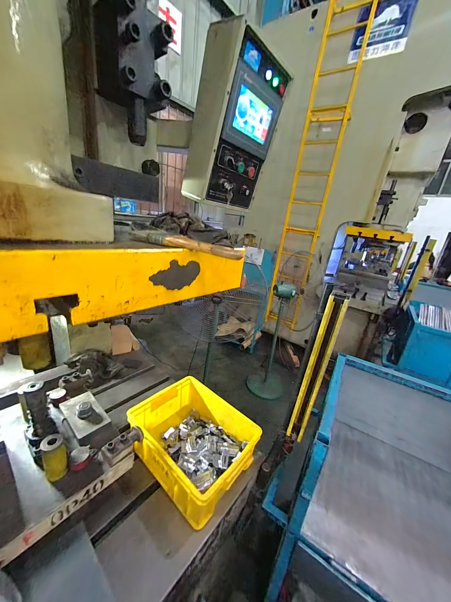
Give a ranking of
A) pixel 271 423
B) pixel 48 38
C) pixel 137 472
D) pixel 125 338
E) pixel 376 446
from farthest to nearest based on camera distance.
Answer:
pixel 271 423
pixel 125 338
pixel 376 446
pixel 137 472
pixel 48 38

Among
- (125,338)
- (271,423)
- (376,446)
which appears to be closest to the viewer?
(376,446)

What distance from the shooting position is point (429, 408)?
1.036m

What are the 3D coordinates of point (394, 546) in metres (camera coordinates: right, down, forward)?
(0.603, 0.876, 0.798)

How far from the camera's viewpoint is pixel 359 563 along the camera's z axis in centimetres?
73.3

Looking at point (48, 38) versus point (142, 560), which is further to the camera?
point (142, 560)

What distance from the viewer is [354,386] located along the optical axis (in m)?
1.227

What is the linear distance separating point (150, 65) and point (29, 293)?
54.0 centimetres

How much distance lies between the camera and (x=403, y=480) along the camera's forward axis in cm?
105.6

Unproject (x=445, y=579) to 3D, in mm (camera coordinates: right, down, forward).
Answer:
(719, 910, 731)

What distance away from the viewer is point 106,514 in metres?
0.548

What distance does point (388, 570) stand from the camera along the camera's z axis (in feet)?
2.404

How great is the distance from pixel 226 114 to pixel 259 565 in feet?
6.592

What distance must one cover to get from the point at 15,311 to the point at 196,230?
0.319 meters

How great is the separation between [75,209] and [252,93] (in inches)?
23.73

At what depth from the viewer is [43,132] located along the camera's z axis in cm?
25.6

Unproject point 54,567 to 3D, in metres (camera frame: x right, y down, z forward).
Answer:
(-0.347, 0.540, 0.453)

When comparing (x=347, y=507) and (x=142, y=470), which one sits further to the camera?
(x=347, y=507)

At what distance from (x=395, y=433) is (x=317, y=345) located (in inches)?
40.08

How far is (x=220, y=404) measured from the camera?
0.785m

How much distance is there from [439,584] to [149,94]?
1614 mm

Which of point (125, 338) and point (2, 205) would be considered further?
point (125, 338)

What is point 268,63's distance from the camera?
0.594 metres
